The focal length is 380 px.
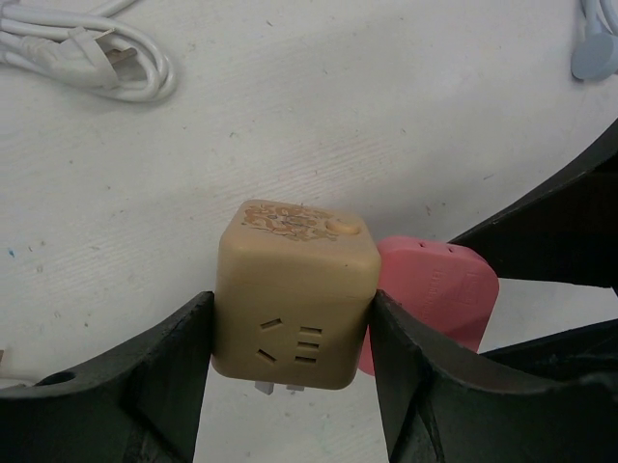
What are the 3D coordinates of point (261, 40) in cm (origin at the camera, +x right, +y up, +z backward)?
(-4.0, 14.2, -27.5)

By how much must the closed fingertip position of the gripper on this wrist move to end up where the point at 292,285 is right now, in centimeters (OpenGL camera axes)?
(0.0, 0.8, 2.3)

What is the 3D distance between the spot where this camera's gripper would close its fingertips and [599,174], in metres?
0.131

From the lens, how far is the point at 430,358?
82 mm

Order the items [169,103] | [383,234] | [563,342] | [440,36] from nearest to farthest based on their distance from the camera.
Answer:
1. [563,342]
2. [169,103]
3. [383,234]
4. [440,36]

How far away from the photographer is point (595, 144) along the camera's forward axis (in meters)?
0.158

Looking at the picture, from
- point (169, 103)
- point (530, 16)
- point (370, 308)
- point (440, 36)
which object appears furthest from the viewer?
point (530, 16)

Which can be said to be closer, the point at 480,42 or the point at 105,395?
the point at 105,395

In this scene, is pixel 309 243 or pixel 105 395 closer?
pixel 105 395

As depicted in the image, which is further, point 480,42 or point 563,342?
point 480,42

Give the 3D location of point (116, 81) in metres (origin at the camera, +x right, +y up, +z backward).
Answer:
(-0.119, 0.091, -0.222)

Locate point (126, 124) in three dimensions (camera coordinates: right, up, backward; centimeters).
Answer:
(-12.7, 7.4, -25.1)

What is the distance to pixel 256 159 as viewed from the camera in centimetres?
26.9

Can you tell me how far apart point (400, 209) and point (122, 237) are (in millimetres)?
200

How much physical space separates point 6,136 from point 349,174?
0.227m

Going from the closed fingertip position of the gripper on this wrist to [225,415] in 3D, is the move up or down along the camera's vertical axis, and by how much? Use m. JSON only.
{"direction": "down", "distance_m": 0.099}

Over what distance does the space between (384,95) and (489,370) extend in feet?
0.854

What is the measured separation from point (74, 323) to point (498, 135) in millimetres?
348

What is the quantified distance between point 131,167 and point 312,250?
0.182 m

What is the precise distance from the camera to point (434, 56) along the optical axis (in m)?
0.306

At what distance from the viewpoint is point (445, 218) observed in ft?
0.984

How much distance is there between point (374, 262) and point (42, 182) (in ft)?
0.747

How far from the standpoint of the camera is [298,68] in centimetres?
28.0

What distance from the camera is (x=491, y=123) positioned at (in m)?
0.314

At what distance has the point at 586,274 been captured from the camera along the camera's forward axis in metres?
0.174

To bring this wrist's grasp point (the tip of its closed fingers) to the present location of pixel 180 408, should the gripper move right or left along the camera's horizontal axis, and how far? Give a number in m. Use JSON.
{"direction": "left", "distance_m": 0.029}

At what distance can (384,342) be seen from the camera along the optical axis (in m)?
0.118
